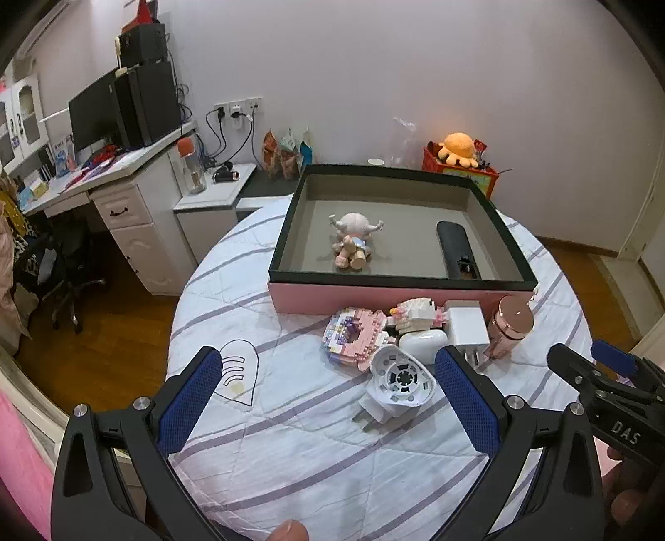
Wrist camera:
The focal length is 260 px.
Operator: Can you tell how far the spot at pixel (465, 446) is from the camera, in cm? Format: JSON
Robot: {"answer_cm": 14.7}
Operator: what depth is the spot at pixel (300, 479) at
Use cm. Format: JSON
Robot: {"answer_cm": 14.1}
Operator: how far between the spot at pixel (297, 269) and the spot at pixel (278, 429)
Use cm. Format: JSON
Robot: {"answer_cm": 16.8}
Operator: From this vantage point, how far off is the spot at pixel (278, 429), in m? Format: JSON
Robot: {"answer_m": 0.168}
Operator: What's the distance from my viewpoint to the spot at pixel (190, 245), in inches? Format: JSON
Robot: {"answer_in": 41.1}
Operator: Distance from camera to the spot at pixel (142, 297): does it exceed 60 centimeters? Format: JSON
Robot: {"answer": true}
